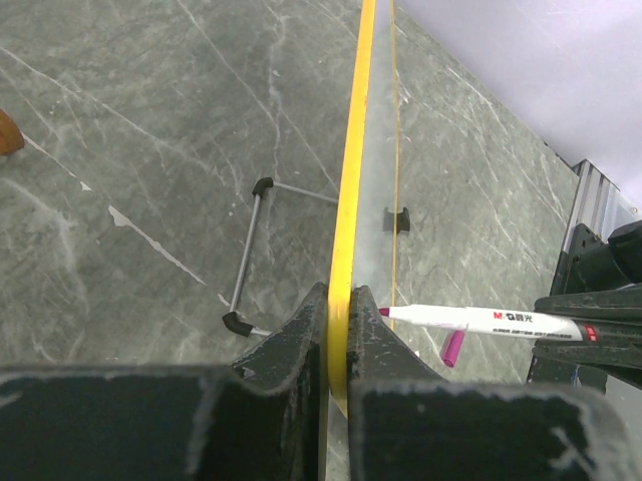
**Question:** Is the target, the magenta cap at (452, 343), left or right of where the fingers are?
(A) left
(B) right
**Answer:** (B) right

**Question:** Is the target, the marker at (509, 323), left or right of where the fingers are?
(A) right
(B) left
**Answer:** (A) right

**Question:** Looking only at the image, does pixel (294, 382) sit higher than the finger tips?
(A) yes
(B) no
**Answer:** (B) no

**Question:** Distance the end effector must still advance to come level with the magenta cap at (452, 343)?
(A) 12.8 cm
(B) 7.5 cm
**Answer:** (A) 12.8 cm

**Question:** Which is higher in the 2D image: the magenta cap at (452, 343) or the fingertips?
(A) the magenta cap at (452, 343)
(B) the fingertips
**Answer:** (B) the fingertips

